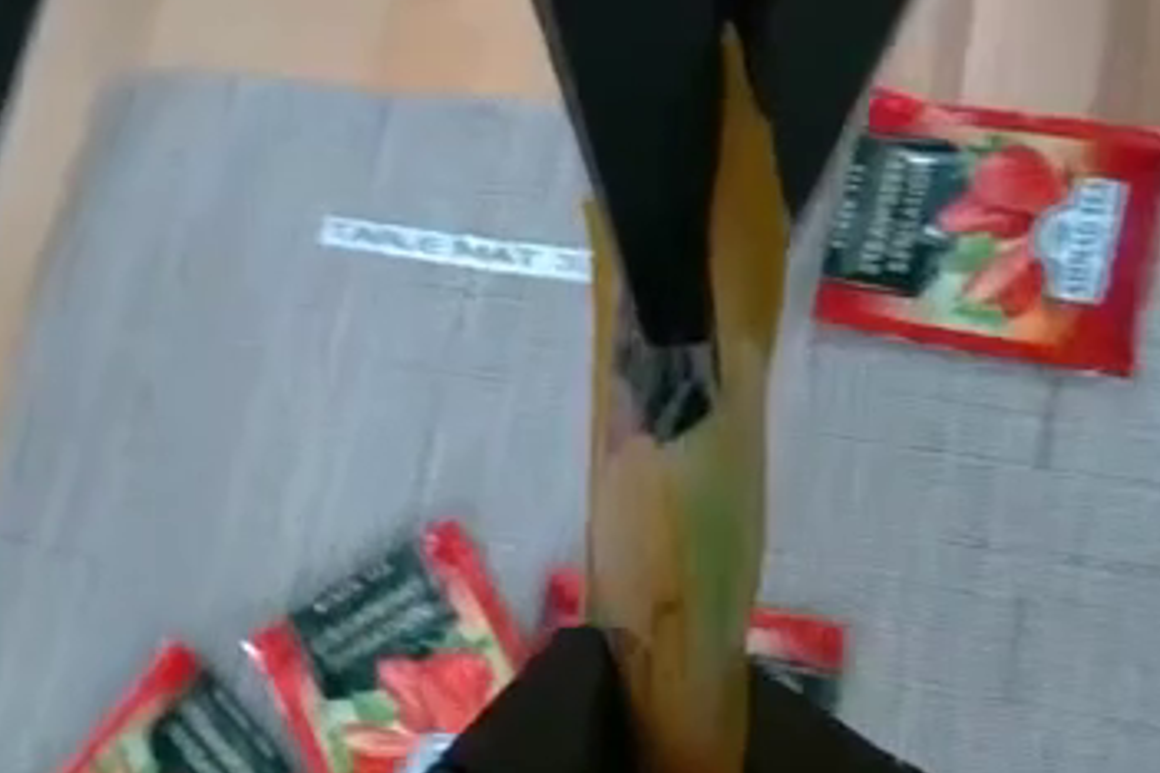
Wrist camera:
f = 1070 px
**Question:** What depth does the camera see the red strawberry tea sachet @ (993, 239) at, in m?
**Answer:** 0.266

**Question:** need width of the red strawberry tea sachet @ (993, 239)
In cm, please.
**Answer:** 7.5

